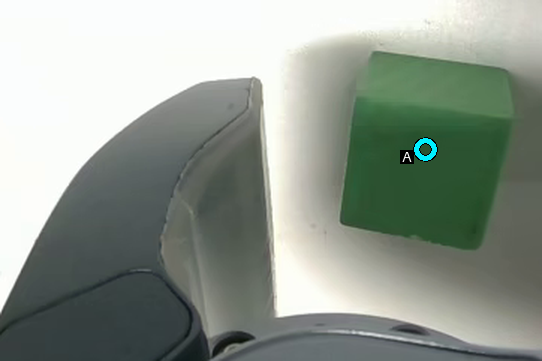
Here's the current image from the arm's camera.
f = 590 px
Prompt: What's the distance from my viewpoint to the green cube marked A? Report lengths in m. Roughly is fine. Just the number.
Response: 0.15

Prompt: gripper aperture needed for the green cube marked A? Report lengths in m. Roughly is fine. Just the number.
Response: 0.04

